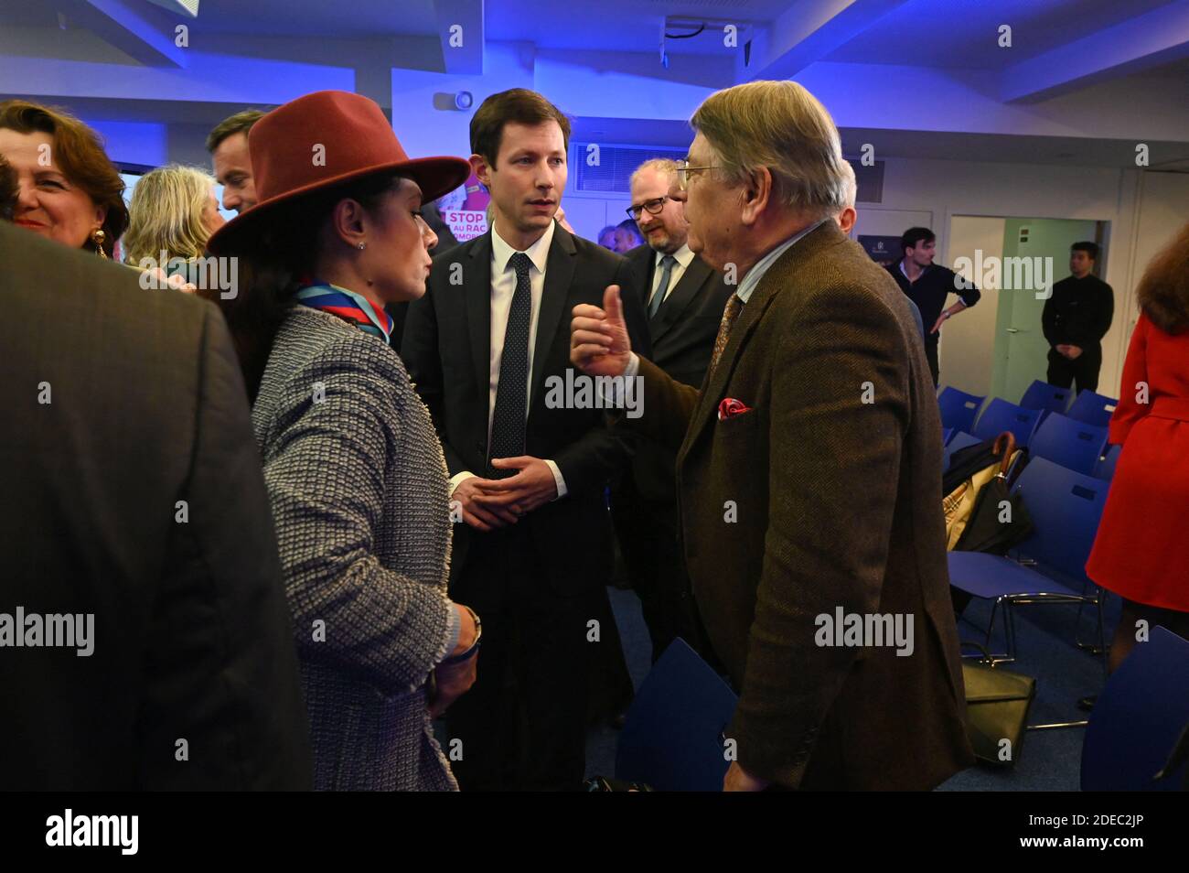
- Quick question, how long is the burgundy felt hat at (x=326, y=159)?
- Roughly 0.4 meters.
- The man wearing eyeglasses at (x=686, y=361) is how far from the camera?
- Roughly 2.7 meters.
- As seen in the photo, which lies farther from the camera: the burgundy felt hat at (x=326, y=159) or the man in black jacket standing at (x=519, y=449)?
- The man in black jacket standing.
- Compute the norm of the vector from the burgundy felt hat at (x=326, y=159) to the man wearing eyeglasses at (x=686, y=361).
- Roughly 1.3 meters.
